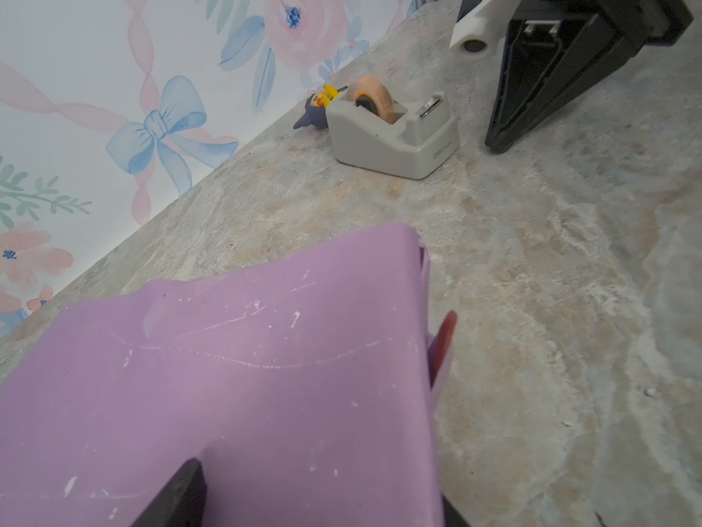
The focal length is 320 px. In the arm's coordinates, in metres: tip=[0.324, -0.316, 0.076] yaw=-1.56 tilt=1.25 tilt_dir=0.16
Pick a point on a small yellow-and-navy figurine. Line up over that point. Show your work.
Small yellow-and-navy figurine: pixel (316, 106)
Where the gripper would land: (301, 478)
Offset right in the image ≈ 0.005 m
Offset up in the image ≈ 0.382 m
Image right, in the arm's axes = (cos(yaw), sin(yaw)) = (cos(-1.56), sin(-1.56)) = (0.011, -1.000)
Image up, in the arm's axes = (-sin(yaw), cos(yaw)) = (1.000, 0.011)
Move = offset right × image right + offset up × image up = 0.005 × (0.011, -1.000) + 0.382 × (1.000, 0.011) = (0.382, -0.001) m
Target = tip + move = (0.324, -0.316) + (0.382, -0.001) = (0.706, -0.317) m
Distance to move = √(0.382² + (-0.001)²) = 0.382 m
Lined up before moving (within 0.02 m)? 0.382 ≥ 0.02, so no
